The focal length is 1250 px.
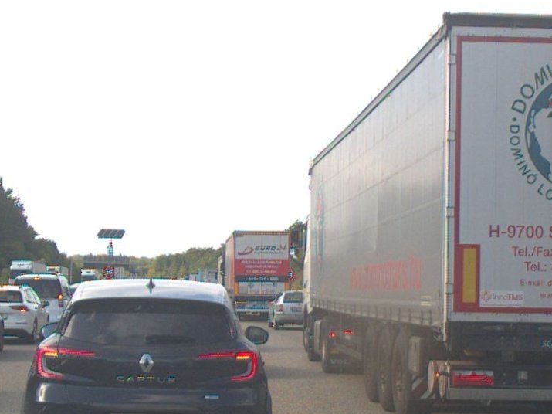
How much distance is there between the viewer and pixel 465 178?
11.8 m

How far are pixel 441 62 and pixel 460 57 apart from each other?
0.33 meters

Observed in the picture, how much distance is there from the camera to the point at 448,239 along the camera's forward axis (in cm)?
1189

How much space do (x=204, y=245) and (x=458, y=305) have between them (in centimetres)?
4518

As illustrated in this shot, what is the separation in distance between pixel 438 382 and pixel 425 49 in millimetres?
3343

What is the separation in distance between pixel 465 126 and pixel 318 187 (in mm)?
12692

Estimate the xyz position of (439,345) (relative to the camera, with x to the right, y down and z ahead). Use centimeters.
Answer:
(157, 127, 1198)

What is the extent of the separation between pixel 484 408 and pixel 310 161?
382 inches

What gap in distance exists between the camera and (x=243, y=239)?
5649 centimetres

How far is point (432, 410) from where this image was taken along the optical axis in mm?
14339

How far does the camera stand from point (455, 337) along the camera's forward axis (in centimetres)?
1176

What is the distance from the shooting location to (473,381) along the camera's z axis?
11.9 metres

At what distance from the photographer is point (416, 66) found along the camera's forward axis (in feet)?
39.1

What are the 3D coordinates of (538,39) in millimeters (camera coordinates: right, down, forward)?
(2480, -1502, 11966)

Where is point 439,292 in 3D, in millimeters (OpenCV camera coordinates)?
(1565, 780, 11930)

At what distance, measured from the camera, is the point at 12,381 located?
756 inches

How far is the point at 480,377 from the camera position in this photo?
11858 mm
